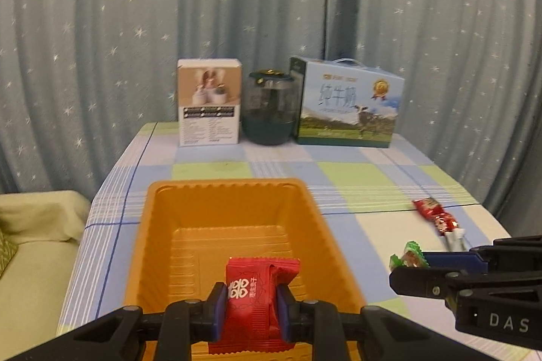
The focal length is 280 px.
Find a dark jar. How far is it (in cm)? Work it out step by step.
Position in the image: (269, 109)
Edges: (242, 105), (295, 109)
Apparent size = √((295 - 242)² + (109 - 105)²) = 53 px
Real size ≈ 11.7 cm
Distance = focal length · real size / apparent size = 280 · 11.7 / 53 = 61.8 cm
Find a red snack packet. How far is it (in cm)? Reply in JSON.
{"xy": [256, 283], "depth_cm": 14.5}
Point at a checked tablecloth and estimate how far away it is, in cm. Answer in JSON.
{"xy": [372, 178], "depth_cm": 54.8}
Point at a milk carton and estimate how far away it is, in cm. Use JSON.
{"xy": [348, 103], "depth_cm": 59.8}
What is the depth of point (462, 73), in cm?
77.4
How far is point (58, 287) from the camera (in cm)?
64.3
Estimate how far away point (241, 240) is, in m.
0.38
